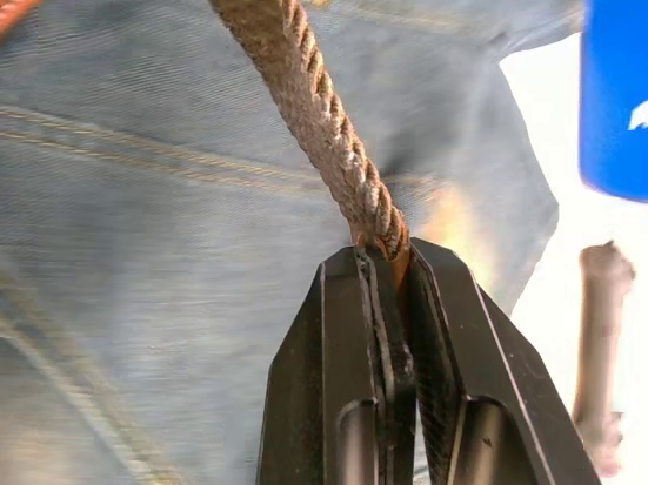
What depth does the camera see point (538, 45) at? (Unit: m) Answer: It's about 0.37 m away.
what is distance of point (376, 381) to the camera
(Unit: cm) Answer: About 6 cm from the camera.
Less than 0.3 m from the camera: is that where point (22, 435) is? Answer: Yes.
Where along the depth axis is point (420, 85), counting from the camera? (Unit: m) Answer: 0.26 m.
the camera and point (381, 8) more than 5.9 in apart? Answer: Yes.
